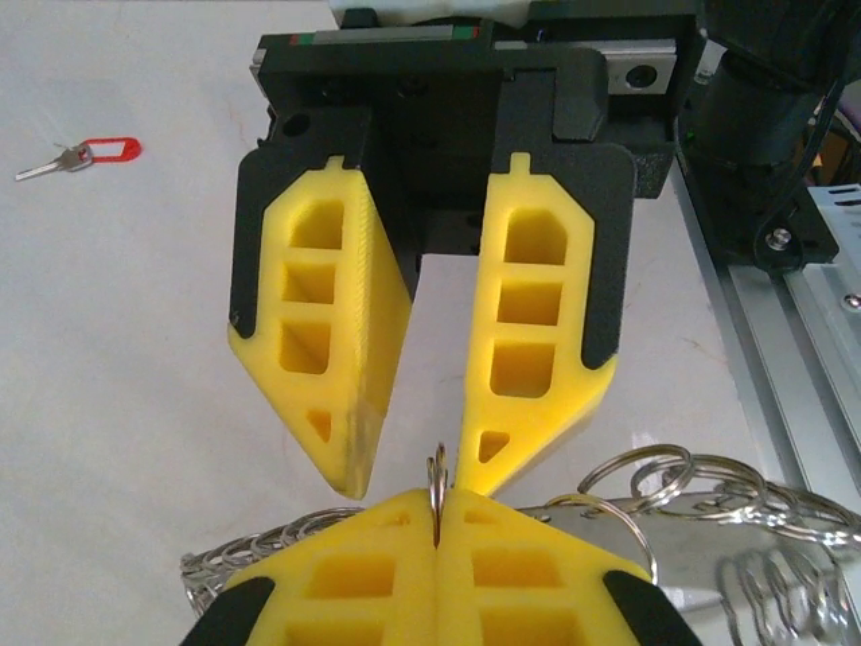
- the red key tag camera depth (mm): 390
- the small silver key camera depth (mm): 383
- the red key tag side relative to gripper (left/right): left
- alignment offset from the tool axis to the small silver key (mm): 264 to the left / 14 up
